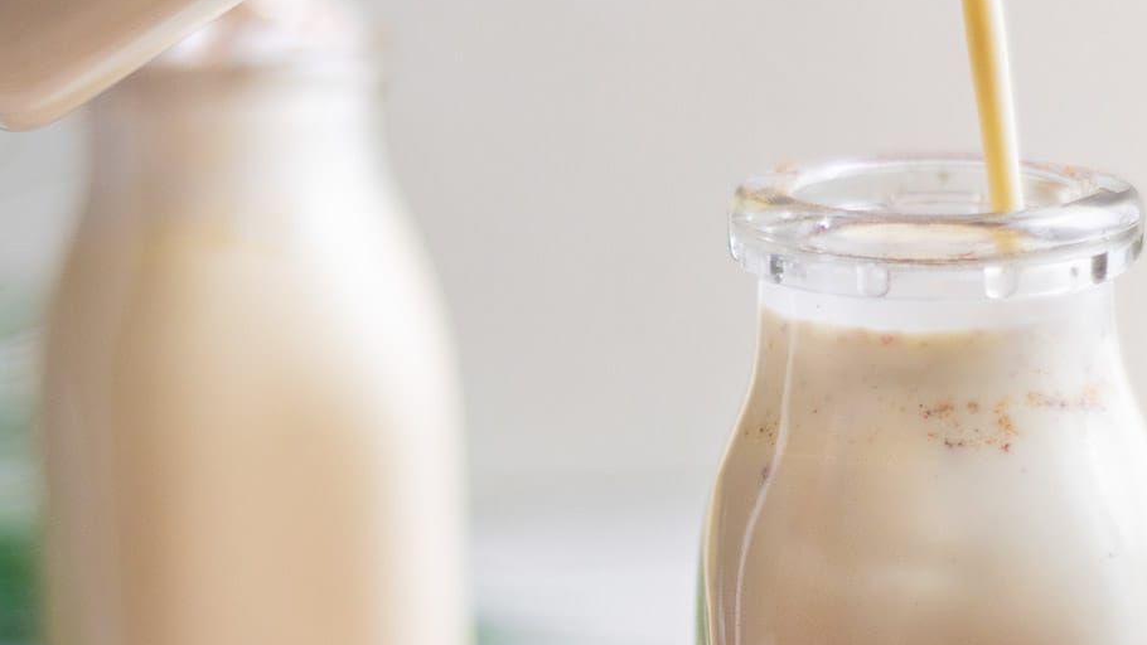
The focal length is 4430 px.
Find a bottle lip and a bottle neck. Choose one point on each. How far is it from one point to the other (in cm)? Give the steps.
Bottle lip: pixel (930, 228), depth ≈ 48.9 cm
Bottle neck: pixel (227, 137), depth ≈ 65.1 cm
Difference across the image ≈ 10.0 cm
Depth difference = 65.1 - 48.9 = 16.2 cm
Distance = √(difference across the image² + depth difference²) = √(10.0² + 16.2²) = 19.0 cm
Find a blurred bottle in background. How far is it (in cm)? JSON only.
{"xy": [255, 485], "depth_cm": 65.3}
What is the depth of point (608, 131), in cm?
88.2
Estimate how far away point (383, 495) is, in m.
0.662
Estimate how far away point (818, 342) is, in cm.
48.8
